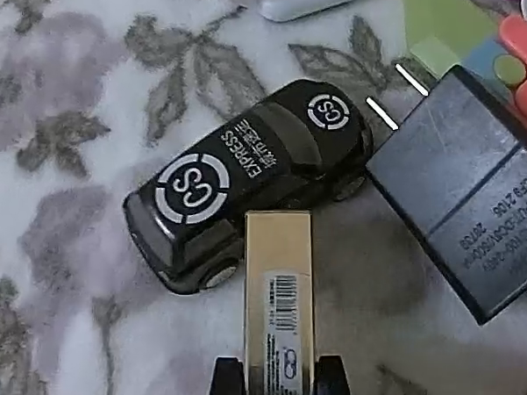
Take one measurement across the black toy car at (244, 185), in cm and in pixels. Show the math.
Physical size ≈ 7.1 cm
Opposite edges: (144, 258), (355, 105)
Apparent size = sqrt((355 - 144)^2 + (258 - 105)^2) = 261 px
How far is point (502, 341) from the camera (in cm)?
13.8
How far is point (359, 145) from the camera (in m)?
0.142
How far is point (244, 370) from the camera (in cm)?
11.0
